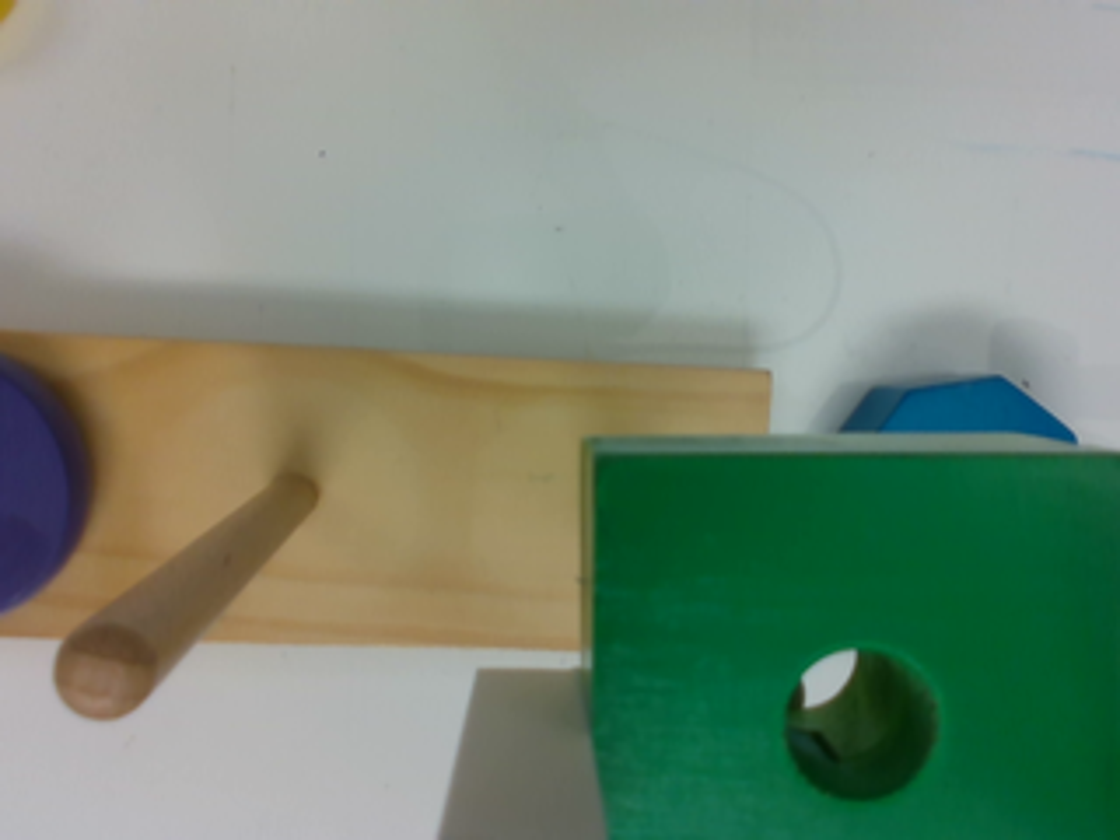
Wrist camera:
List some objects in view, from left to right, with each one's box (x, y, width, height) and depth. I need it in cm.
1. wooden peg board: [0, 332, 770, 319]; 31.4 cm
2. purple round block: [0, 357, 91, 255]; 28.6 cm
3. blue hexagonal block: [844, 374, 234, 70]; 31.9 cm

